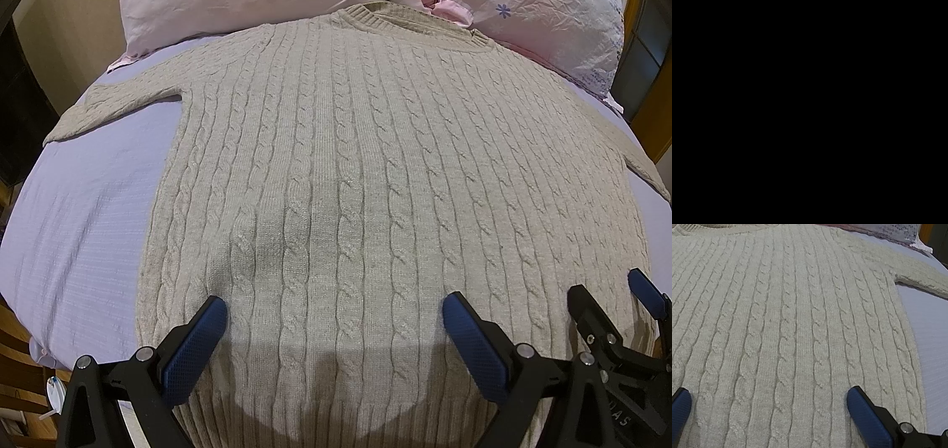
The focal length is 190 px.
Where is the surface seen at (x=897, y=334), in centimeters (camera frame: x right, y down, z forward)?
(8.3, -0.2, 16.4)

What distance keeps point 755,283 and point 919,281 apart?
23.7 centimetres

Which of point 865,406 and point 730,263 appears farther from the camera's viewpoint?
point 730,263

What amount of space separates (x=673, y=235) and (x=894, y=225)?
0.488 m

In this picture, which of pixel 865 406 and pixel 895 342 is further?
pixel 895 342

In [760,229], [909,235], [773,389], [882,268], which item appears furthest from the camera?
[909,235]

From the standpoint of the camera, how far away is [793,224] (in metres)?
0.310

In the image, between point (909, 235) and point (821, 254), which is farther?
point (909, 235)

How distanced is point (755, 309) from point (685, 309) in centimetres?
6.6

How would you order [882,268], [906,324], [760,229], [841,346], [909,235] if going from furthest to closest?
[909,235]
[760,229]
[882,268]
[906,324]
[841,346]

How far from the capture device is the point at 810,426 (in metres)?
0.104

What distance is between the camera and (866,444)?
0.334ft

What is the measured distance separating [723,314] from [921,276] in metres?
0.299

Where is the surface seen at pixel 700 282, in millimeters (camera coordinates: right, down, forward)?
(-114, -59, 170)

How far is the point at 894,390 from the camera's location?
5.05 inches

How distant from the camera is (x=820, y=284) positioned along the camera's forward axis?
193mm

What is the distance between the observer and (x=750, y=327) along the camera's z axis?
0.142m

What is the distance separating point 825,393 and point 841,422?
0.022 metres

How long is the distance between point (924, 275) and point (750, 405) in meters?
0.333

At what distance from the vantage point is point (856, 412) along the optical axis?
10.4 cm

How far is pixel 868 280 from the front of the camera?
21.0cm

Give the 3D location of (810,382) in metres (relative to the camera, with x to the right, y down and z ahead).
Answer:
(0.001, 0.031, 0.122)

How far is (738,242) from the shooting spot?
24.2 centimetres
